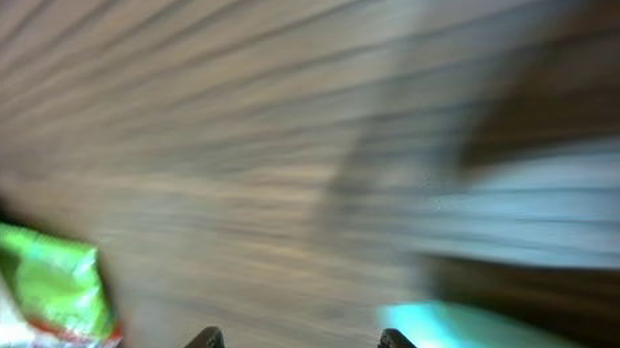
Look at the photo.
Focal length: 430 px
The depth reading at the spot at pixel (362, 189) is 11.8 cm.
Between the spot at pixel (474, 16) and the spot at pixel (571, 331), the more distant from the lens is the spot at pixel (571, 331).
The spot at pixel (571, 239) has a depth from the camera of 9.8 cm.
